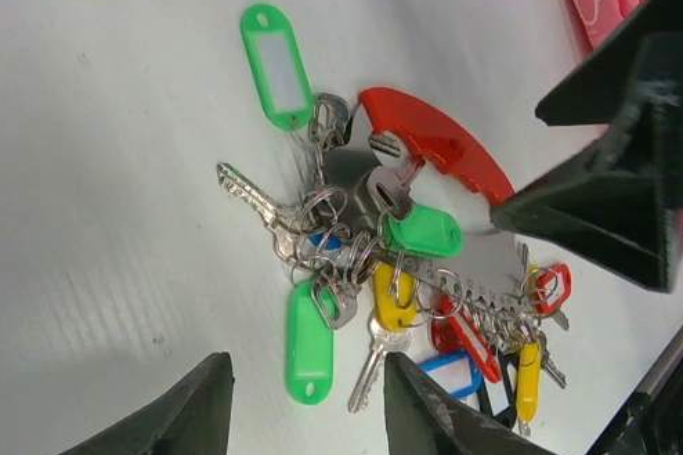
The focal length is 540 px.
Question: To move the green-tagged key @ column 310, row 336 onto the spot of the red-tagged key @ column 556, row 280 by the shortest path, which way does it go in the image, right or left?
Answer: right

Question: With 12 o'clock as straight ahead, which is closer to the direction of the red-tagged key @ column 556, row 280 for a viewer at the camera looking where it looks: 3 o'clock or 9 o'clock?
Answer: 3 o'clock

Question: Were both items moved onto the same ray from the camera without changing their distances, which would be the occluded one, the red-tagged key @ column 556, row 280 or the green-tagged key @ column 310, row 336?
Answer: the red-tagged key

